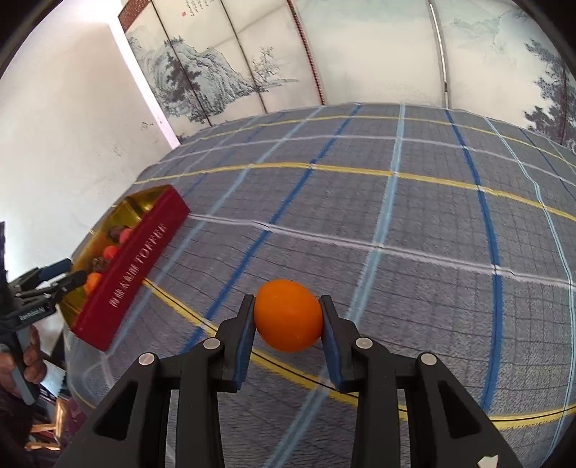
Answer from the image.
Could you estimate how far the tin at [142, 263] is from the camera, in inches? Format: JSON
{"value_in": 8.7}
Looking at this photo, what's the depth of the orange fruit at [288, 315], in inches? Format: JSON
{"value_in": 3.8}
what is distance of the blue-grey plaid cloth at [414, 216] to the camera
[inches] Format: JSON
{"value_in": 6.7}
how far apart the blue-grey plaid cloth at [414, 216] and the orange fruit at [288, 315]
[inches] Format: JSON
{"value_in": 5.7}
